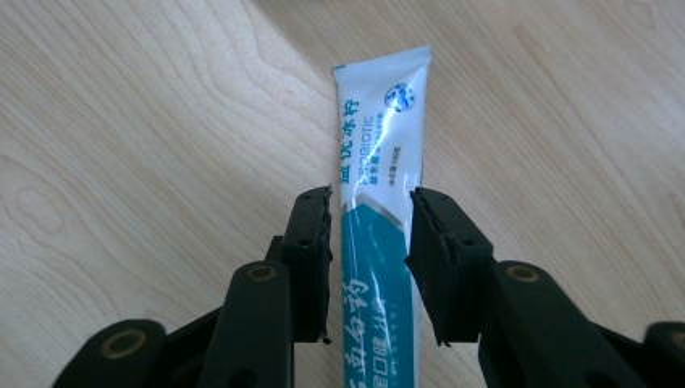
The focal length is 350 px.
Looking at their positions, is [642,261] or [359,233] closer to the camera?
[359,233]

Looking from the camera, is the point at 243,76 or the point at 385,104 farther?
the point at 243,76

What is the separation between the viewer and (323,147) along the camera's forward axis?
0.167 metres

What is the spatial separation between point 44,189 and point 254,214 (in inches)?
3.65

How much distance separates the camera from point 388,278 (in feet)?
0.456

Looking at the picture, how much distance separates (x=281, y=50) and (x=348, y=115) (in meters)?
0.049

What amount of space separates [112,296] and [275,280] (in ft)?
0.420

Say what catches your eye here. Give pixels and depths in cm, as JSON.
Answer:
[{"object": "toothpaste tube", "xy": [380, 170], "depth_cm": 14.4}]

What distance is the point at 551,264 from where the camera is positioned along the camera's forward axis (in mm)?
173

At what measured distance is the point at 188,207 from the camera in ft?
0.523

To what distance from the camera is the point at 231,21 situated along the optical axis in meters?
0.166

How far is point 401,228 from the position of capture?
14.4 centimetres

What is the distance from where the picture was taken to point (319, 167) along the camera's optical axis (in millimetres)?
166

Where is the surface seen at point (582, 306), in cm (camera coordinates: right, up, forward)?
(12.0, -5.6, 17.4)

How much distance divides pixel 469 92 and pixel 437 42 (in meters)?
0.030

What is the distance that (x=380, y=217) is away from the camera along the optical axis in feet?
0.468

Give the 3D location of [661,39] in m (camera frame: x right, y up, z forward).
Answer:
(0.168, 0.081, 0.184)

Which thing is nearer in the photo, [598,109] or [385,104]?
[385,104]
